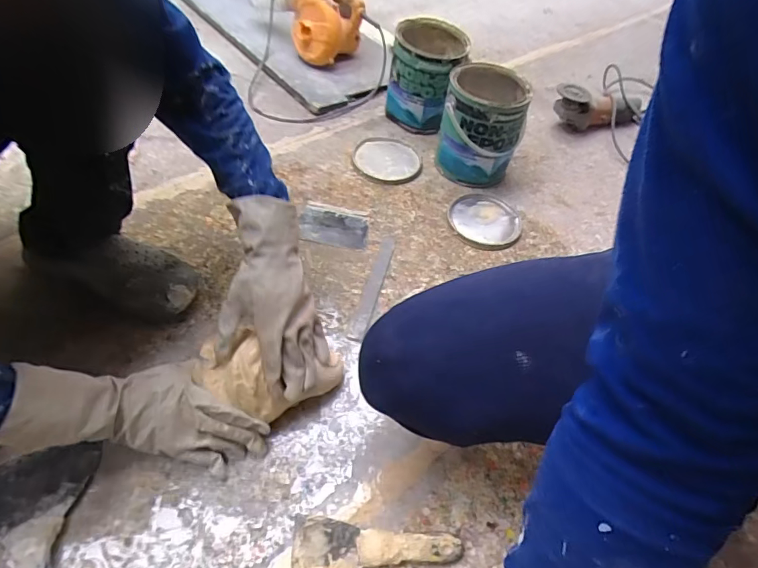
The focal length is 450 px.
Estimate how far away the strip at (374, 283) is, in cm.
76.2
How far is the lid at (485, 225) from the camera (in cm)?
89.6
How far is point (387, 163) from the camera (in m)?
0.974
